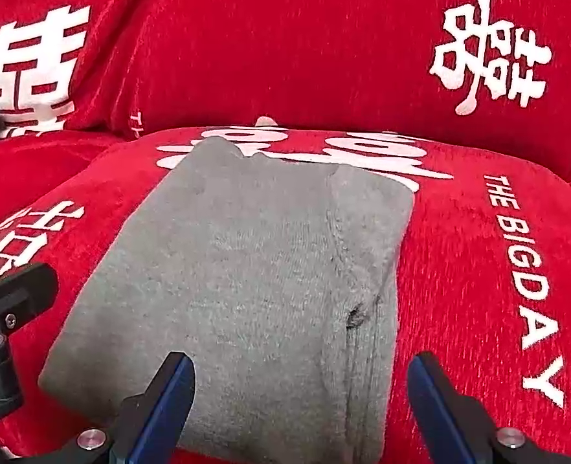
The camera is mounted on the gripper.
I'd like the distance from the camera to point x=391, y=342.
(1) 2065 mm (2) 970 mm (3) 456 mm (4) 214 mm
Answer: (4)
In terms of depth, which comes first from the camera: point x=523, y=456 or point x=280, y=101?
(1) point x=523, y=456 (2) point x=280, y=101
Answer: (1)
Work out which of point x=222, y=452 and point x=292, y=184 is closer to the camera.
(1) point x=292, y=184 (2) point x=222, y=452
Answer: (2)
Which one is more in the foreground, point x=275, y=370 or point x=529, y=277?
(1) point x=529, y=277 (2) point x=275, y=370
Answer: (2)
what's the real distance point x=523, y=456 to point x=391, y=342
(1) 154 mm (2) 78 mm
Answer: (1)
